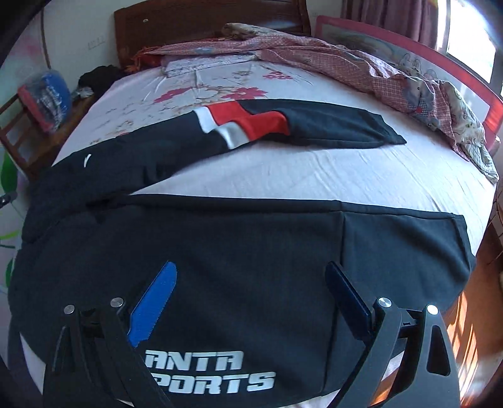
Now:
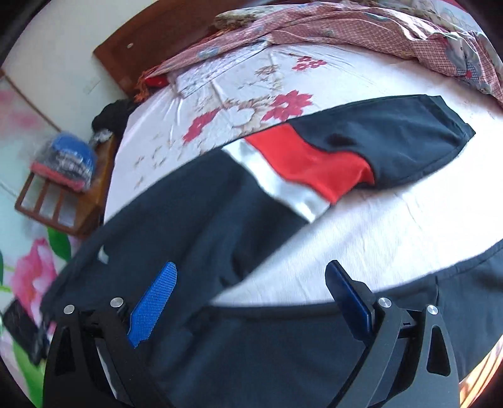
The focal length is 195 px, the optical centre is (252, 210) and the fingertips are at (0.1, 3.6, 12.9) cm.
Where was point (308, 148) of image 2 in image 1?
[245, 112]
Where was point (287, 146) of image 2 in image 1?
[231, 109]
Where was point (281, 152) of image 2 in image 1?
[224, 112]
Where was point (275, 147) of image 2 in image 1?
[221, 109]
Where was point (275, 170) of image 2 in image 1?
[215, 120]
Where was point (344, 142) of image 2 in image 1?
[274, 111]
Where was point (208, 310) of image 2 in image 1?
[119, 199]
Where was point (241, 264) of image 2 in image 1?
[163, 168]
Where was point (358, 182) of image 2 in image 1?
[275, 130]
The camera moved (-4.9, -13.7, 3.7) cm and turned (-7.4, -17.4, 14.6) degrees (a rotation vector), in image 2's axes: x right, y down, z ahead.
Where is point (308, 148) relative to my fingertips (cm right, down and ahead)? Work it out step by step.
Same point in image 1: (245, 112)
Lens distortion: too large to triangulate
Estimated depth ~ 26.7 cm
Right of the camera ~ 8.2 cm
Down from the camera ~ -9.1 cm
From the fingertips = (right, down, depth) - fingertips = (8.2, -9.1, 26.7) - (0.1, 3.6, 12.9) = (8.1, -12.7, 13.8) cm
Between the fingers? no
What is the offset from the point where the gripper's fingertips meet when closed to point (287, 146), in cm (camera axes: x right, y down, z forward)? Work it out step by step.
Same point in image 1: (231, 109)
Lens distortion: too large to triangulate
Estimated depth ~ 27.7 cm
Right of the camera ~ 5.3 cm
Down from the camera ~ -9.6 cm
From the fingertips = (right, down, depth) - fingertips = (5.3, -9.6, 27.7) - (0.1, 3.6, 12.9) = (5.2, -13.2, 14.8) cm
Between the fingers? no
